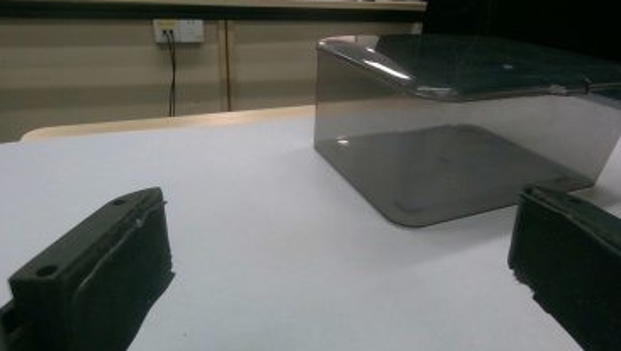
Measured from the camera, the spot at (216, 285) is 20.3 cm away.
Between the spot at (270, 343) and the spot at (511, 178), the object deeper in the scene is the spot at (511, 178).
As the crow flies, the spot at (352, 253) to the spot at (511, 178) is 14.0 cm.
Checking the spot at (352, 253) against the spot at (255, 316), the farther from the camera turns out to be the spot at (352, 253).
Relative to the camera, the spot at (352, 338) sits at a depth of 18.0 cm.
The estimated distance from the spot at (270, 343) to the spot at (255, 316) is 1.8 cm.
